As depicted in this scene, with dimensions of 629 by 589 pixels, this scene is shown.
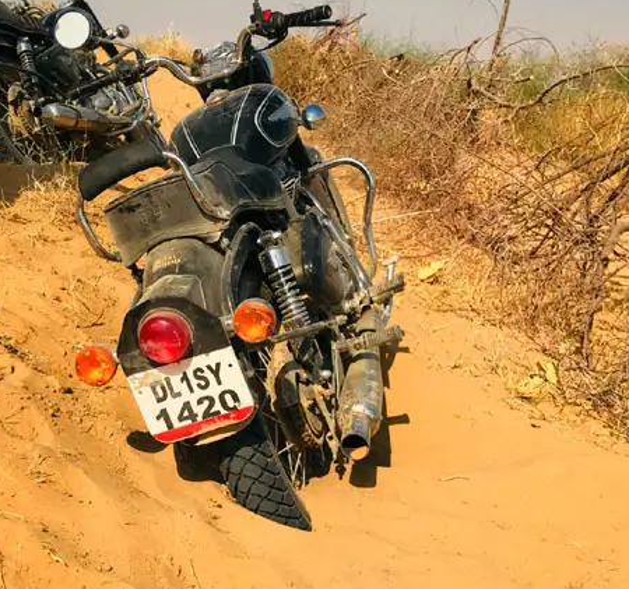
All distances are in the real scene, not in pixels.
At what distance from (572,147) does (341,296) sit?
2.72 metres

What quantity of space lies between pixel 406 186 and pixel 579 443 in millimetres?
3441

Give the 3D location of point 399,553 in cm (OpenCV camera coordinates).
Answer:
(31, 96, 310)

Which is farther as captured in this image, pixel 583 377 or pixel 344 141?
pixel 344 141

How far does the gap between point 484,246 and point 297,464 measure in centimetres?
295

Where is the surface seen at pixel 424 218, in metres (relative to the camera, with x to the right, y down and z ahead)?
(0.86, -0.60, 6.60)

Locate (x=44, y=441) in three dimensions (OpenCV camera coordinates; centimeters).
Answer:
(-100, 54, 312)

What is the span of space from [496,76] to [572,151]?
183 centimetres

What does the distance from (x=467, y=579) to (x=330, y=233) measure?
1715mm

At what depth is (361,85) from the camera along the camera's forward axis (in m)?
8.49

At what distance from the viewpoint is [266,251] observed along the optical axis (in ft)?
10.3

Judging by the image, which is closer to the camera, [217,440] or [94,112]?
[217,440]

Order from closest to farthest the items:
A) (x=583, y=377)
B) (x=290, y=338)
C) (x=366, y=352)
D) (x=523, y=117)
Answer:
1. (x=290, y=338)
2. (x=366, y=352)
3. (x=583, y=377)
4. (x=523, y=117)

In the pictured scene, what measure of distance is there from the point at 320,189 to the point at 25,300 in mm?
1599

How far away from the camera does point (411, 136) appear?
7.02m

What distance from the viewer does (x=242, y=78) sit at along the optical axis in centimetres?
417

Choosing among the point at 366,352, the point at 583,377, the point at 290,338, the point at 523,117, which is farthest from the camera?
the point at 523,117

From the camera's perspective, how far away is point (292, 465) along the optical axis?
337cm

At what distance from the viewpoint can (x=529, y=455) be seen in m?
3.93

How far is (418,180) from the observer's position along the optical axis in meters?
6.97

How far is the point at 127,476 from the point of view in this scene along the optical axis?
3.19 metres

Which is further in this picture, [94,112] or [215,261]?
[94,112]

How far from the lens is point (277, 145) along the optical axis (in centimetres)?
374
